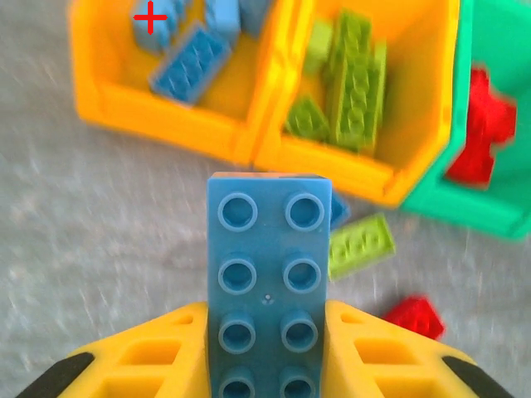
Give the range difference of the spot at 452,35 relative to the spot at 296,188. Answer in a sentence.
The range offset of the spot at 452,35 beyond the spot at 296,188 is 15.5 cm.

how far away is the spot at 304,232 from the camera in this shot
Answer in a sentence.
The range from the camera to the spot at 304,232 is 8.2 cm.

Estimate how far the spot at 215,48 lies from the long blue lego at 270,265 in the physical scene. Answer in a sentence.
The long blue lego at 270,265 and the spot at 215,48 are 21.8 cm apart.

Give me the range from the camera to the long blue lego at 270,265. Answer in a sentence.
The long blue lego at 270,265 lies at roughly 8.3 cm from the camera.

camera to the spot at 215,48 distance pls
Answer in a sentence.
From the lens, the spot at 215,48 is about 25.0 cm away.

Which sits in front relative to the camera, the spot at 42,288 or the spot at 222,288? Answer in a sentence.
Of the spot at 222,288 and the spot at 42,288, the one nearer the lens is the spot at 222,288.

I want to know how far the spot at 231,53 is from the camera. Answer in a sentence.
The spot at 231,53 lies at roughly 27.6 cm from the camera.

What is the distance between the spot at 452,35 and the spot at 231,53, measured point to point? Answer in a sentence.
The distance from the spot at 452,35 to the spot at 231,53 is 17.0 cm.

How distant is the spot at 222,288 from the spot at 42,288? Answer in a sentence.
The straight-line distance between the spot at 42,288 and the spot at 222,288 is 19.6 cm.

